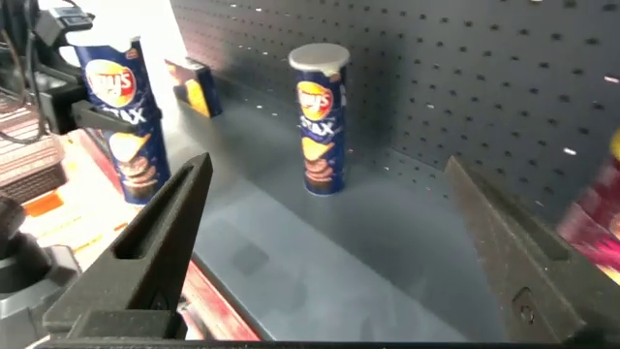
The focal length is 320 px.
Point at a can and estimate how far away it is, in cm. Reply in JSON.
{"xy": [320, 59], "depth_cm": 34.7}
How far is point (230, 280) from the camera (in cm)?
38.2
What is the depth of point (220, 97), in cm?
72.9
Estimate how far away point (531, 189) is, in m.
0.352
